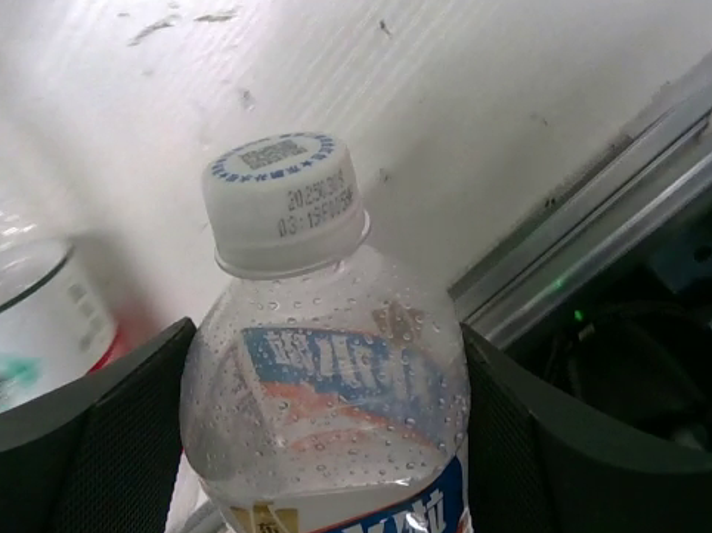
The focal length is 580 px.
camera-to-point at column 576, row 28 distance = 19 cm.
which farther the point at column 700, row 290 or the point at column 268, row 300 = The point at column 700, row 290.
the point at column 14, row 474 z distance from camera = 7 cm.
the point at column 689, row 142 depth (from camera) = 20 cm.
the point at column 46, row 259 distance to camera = 23 cm.
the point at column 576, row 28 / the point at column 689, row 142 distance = 6 cm.
